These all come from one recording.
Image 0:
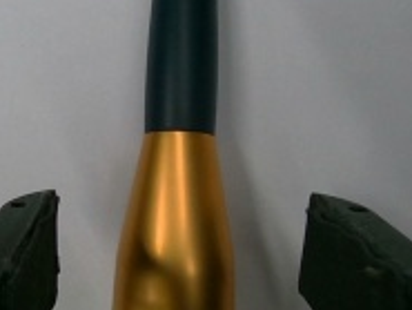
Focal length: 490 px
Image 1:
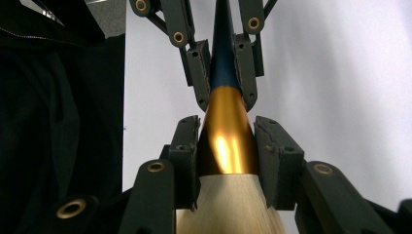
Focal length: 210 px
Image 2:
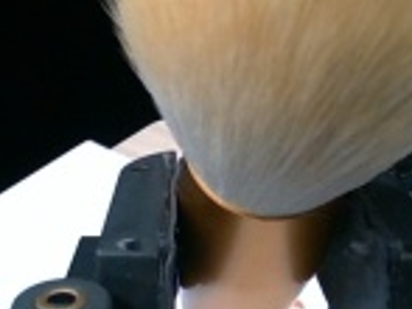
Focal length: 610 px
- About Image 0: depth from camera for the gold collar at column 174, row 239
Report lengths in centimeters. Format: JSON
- {"value_cm": 10.5}
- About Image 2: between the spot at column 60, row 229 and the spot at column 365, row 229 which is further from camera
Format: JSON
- {"value": "spot at column 60, row 229"}
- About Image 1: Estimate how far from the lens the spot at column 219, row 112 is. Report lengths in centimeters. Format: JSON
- {"value_cm": 8.6}
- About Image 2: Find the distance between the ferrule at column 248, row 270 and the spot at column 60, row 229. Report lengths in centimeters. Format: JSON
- {"value_cm": 42.6}
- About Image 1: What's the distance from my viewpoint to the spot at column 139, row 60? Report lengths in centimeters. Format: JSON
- {"value_cm": 21.7}
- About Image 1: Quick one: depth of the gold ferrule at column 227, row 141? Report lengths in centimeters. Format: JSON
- {"value_cm": 8.0}
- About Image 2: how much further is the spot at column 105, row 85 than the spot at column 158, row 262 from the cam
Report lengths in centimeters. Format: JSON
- {"value_cm": 99.0}
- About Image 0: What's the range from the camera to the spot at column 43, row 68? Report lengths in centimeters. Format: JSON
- {"value_cm": 12.7}
